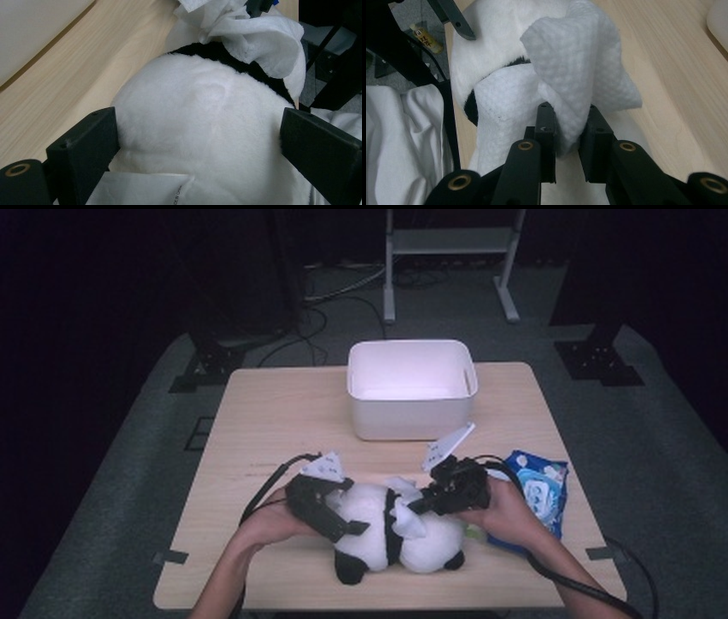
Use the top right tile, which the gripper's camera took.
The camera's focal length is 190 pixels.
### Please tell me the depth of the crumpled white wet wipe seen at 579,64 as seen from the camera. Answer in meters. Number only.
0.077

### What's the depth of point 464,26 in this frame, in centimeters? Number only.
12.3

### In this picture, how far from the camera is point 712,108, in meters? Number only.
0.204

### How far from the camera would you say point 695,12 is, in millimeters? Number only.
251

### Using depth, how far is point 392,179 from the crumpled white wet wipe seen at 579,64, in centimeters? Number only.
30.0

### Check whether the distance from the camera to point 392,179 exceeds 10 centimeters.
yes

